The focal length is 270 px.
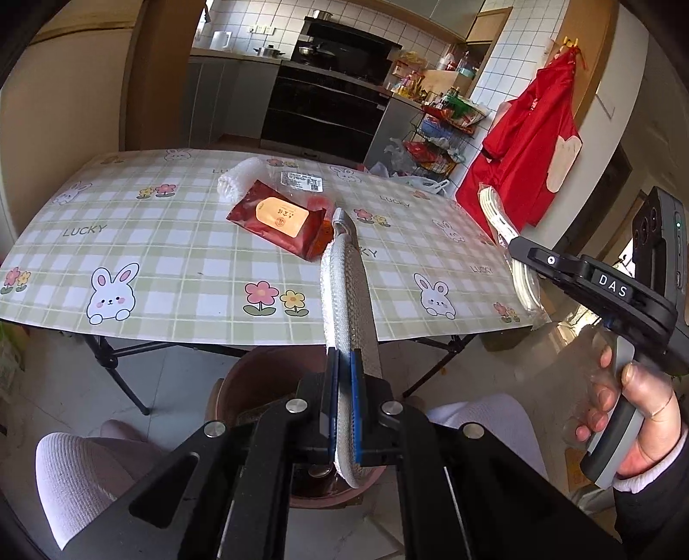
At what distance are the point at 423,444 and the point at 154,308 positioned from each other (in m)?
0.295

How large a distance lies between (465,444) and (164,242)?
39.3cm

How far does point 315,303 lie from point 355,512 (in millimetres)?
623

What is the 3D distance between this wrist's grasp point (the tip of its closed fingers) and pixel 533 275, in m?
0.162

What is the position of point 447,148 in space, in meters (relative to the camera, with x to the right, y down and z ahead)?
(0.669, -0.883, 1.439)

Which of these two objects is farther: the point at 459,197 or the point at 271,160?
the point at 459,197

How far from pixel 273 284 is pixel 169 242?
0.549ft

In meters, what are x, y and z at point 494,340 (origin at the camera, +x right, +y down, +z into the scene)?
(0.781, 0.279, 1.184)

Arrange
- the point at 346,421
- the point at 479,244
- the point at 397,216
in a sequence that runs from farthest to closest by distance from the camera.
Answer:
the point at 479,244, the point at 397,216, the point at 346,421

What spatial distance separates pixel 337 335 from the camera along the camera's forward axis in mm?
120

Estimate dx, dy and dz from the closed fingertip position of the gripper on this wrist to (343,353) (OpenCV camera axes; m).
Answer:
(0.001, -0.005, -0.015)

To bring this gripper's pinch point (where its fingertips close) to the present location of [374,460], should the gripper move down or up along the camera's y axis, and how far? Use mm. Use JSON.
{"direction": "down", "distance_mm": 17}

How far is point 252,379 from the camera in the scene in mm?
384

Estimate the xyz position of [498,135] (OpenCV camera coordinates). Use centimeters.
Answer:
(64.2, -62.4, 82.2)

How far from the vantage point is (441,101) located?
1.338 m

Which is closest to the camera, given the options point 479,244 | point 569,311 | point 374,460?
point 374,460

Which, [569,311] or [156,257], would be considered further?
[569,311]

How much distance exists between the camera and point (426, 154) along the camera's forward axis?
1.553m

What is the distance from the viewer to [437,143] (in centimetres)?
142.2

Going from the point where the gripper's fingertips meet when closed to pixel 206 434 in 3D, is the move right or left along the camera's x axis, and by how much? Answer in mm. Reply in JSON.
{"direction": "left", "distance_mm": 40}

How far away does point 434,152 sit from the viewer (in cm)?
154.3

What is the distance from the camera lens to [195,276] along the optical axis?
0.292 m

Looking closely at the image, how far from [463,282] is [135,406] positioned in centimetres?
87.3

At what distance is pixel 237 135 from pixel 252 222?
199.2 centimetres

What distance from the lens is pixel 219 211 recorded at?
0.396 meters

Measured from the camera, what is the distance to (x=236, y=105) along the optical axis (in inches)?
64.05

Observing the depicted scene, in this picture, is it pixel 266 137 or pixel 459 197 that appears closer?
pixel 459 197
